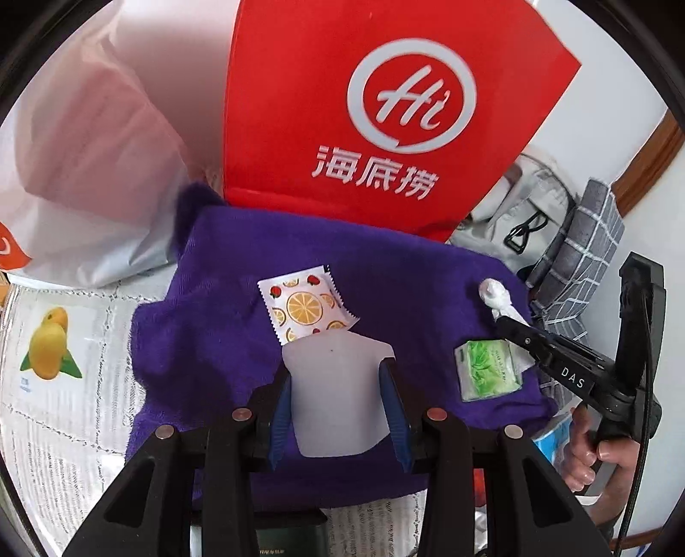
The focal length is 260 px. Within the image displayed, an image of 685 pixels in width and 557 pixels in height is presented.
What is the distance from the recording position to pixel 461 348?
226 millimetres

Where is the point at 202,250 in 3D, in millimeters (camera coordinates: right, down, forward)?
(-98, -34, 171)

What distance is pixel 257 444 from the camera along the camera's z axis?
0.222ft

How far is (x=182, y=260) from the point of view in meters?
0.160

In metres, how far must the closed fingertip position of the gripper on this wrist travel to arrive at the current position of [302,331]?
0.068

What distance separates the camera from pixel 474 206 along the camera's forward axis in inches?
8.53

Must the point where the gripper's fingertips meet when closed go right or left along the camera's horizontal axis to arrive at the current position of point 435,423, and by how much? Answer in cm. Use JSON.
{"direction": "right", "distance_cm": 3.0}

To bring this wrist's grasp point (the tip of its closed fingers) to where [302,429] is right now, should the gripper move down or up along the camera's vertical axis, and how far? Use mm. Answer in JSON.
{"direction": "down", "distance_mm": 27}

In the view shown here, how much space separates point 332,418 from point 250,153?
0.558 feet

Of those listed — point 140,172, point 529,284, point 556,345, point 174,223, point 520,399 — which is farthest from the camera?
point 529,284

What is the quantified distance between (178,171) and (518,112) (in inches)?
10.12

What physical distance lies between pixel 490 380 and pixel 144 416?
0.268 meters

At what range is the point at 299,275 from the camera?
0.703 ft

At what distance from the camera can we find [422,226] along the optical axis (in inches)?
9.29

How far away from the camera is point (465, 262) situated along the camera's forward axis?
0.870 feet

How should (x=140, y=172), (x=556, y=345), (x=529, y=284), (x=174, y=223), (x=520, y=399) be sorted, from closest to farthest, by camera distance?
1. (x=140, y=172)
2. (x=556, y=345)
3. (x=174, y=223)
4. (x=520, y=399)
5. (x=529, y=284)

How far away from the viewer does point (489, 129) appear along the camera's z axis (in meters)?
0.139

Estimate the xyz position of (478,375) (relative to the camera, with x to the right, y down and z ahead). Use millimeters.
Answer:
(127, 70, 207)

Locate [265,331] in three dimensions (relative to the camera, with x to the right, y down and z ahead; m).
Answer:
(-0.054, 0.025, 0.188)

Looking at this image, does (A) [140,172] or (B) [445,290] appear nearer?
(A) [140,172]

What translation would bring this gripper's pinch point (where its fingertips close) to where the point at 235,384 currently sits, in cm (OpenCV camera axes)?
(-7.0, 2.4, 3.3)

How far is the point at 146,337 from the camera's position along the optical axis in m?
0.122

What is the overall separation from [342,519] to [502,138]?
311 millimetres

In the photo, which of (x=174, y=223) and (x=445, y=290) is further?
(x=445, y=290)

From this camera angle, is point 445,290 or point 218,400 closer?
point 218,400

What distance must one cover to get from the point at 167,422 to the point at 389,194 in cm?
22.0

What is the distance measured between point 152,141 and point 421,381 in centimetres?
27.3
